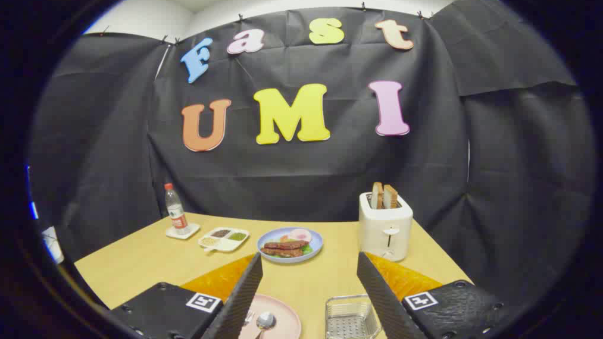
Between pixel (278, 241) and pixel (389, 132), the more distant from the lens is pixel (389, 132).
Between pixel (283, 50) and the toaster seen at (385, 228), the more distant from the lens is pixel (283, 50).
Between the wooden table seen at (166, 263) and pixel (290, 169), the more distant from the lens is pixel (290, 169).
